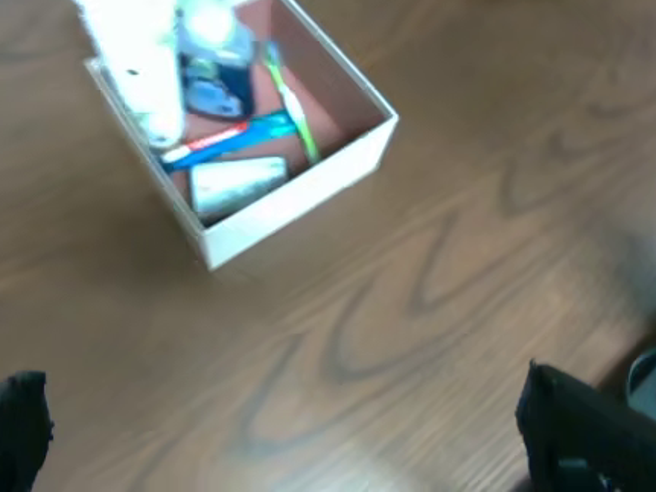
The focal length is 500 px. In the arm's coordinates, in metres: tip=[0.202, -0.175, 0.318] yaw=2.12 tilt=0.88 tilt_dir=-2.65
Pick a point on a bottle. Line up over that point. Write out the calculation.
Bottle: at (215, 37)
Spot straight below the gripper: (245, 429)
Gap right in the picture ≈ -0.035 m
Gap up in the picture ≈ 0.288 m
Picture right, in the arm's axes = (cos(yaw), sin(yaw)) = (cos(2.12), sin(2.12)) = (-0.522, 0.853)
Picture up, in the arm's axes = (-sin(yaw), cos(yaw)) = (-0.853, -0.522)
Move = gap right · picture right + gap up · picture up = -0.035 · (-0.522, 0.853) + 0.288 · (-0.853, -0.522) = (-0.227, -0.180) m
New position = tip + move = (0.202, -0.175) + (-0.227, -0.180) = (-0.025, -0.355) m
Length of the move = √((-0.227)² + (-0.180)²) = 0.290 m
Lined up to begin with (within 0.02 m)? 0.290 ≥ 0.02, so no
